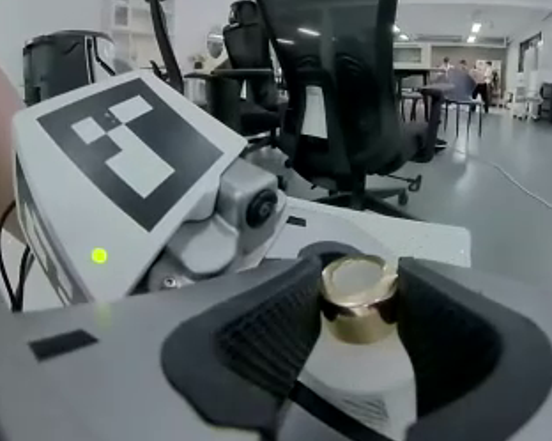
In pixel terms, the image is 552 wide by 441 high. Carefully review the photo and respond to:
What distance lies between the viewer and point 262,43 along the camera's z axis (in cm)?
150.0

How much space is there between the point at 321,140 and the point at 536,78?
18.759 ft

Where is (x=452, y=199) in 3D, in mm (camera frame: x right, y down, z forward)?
(1011, -71, 1359)

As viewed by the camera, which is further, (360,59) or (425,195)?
(425,195)

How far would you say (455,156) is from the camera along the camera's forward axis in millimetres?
1948

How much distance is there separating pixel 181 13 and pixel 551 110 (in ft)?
21.918

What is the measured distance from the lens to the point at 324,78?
2.266 feet

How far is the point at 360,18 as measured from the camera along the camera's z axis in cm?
51.9

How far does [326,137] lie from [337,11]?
371 mm

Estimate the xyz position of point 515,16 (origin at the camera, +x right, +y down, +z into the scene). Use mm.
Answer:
(4966, -4072, 3006)

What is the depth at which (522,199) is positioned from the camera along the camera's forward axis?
46.56 inches

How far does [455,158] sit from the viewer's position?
6.238 ft

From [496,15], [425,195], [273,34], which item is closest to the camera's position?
[273,34]

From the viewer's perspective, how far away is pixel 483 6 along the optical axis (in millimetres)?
3066

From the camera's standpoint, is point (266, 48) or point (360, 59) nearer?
point (360, 59)

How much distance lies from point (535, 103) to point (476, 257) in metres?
4.938

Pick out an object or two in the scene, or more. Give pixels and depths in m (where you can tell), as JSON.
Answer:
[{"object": "office chair", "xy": [338, 62], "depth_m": 0.657}, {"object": "gold cap", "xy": [361, 289]}]

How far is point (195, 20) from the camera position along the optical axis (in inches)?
145.04
